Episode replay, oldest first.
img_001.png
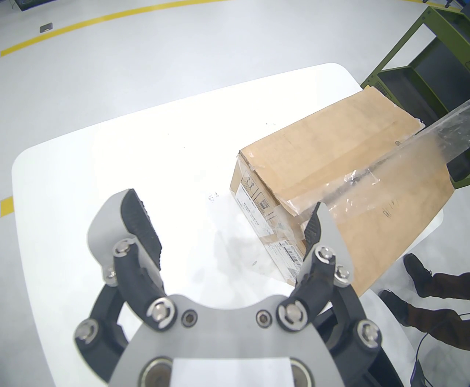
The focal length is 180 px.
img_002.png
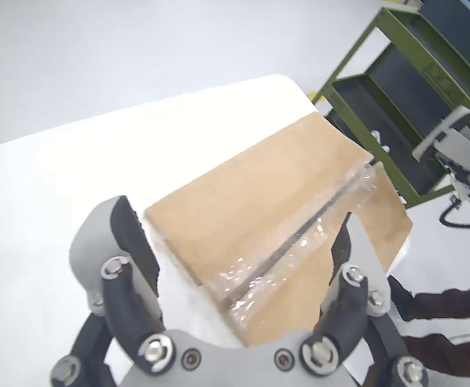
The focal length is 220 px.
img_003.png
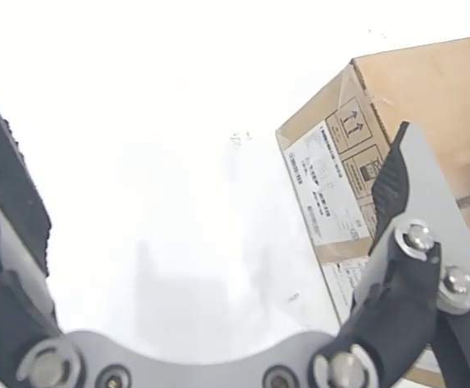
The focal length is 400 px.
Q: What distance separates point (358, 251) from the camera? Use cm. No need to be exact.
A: 35
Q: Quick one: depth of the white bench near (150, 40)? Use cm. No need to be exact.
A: 42
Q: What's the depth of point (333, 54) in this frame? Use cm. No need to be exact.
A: 49
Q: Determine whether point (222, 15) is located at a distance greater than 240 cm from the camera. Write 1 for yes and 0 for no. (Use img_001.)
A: 0
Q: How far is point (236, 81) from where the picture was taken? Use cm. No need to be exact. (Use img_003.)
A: 44
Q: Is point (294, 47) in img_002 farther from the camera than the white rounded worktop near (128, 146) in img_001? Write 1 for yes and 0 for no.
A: 1
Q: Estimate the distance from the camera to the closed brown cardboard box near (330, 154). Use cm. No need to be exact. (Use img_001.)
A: 25
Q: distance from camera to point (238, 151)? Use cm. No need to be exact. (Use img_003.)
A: 43
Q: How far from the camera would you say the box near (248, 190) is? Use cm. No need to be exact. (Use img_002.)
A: 26
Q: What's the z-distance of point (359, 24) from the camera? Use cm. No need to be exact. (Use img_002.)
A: 254
